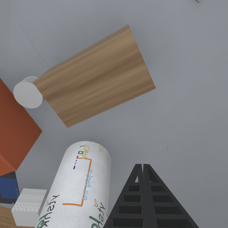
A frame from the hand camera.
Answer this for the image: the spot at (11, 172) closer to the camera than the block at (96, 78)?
nope
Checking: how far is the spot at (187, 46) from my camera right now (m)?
0.150 m
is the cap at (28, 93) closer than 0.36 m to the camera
yep
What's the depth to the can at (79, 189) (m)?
0.144 m
